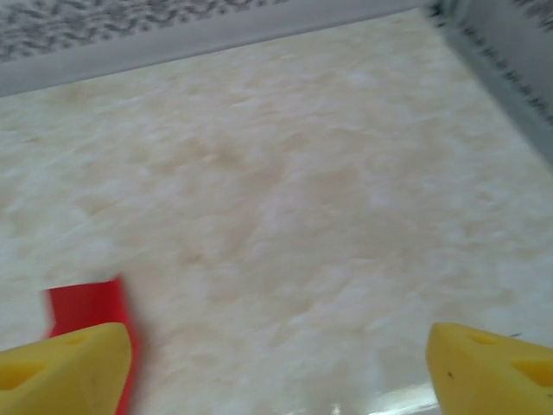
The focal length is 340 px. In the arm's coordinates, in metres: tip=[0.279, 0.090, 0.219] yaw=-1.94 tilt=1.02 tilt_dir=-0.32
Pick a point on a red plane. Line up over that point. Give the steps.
Red plane: at (87, 303)
Going straight down, the gripper lands at: (298, 396)
Error right in the picture ≈ -0.188 m
Error up in the picture ≈ 0.075 m
Picture right, in the arm's axes = (cos(yaw), sin(yaw)) = (cos(-1.94), sin(-1.94)) = (-0.361, -0.933)
Picture up, in the arm's axes = (-sin(yaw), cos(yaw)) = (0.933, -0.361)
Move = error right × picture right + error up × picture up = -0.188 × (-0.361, -0.933) + 0.075 × (0.933, -0.361) = (0.138, 0.148) m
Target = tip + move = (0.279, 0.090) + (0.138, 0.148) = (0.417, 0.238) m
Length of the move = √(0.138² + 0.148²) = 0.202 m
Lined up before moving (within 0.02 m)? 0.202 ≥ 0.02, so no
